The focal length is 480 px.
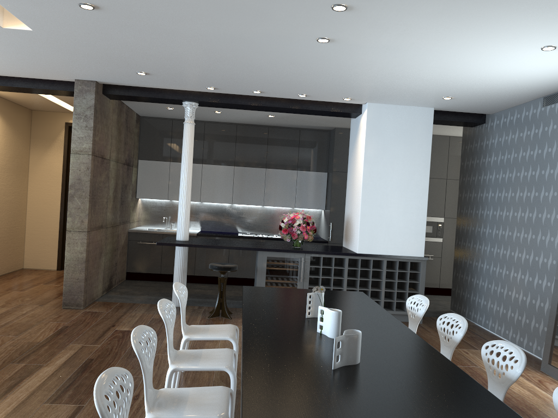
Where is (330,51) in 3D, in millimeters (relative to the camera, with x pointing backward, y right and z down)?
(-4467, 476, -1458)

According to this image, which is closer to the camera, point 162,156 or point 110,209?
point 110,209

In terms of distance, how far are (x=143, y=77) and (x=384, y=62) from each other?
9.79ft

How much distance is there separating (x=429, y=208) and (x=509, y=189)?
108 inches

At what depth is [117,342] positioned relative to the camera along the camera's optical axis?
16.6 feet

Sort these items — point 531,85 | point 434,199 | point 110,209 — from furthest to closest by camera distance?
point 434,199
point 110,209
point 531,85

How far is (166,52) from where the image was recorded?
4829 mm

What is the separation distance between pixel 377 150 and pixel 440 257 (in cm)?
342

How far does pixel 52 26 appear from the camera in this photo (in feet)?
14.0

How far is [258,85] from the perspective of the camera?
19.7 ft

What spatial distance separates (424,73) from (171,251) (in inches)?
215

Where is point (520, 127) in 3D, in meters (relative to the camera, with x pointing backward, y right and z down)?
(-6.08, 3.04, -1.03)

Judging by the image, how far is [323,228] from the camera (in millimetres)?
9382

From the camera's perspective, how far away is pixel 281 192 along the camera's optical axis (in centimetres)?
919

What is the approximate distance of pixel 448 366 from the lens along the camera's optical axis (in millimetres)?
2672

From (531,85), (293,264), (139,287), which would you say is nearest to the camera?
(531,85)

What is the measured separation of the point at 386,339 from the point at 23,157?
8036mm

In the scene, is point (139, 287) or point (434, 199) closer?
point (139, 287)

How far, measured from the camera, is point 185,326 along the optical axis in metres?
4.11

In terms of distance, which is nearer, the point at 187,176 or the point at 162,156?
the point at 187,176

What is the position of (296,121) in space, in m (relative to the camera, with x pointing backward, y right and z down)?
(-8.49, 0.31, -1.54)

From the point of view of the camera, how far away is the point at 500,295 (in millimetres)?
6304

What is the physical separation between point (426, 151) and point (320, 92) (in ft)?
5.69
